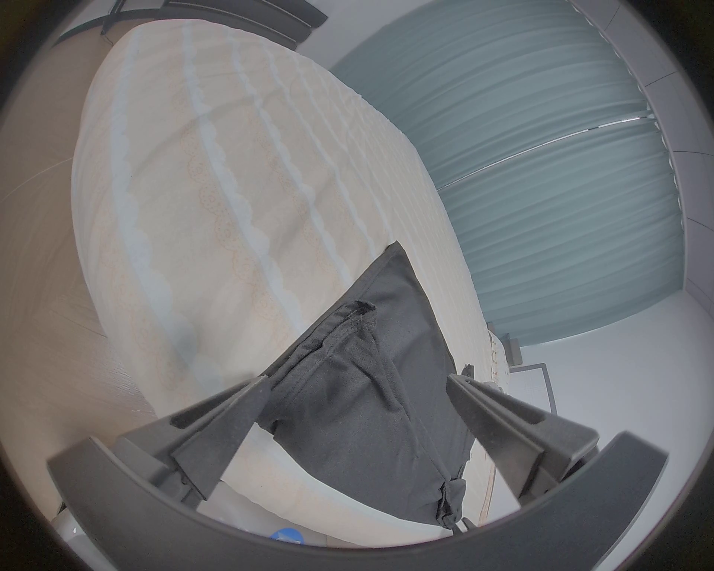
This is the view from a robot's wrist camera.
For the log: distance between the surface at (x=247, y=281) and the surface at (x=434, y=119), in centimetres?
about 180.4 cm

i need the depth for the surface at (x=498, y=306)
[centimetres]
about 155.7 cm

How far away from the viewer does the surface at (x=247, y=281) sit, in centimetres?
about 12.5 cm

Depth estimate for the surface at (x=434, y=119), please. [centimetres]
about 116.0 cm

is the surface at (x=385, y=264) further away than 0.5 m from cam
no

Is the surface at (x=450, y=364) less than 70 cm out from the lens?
yes

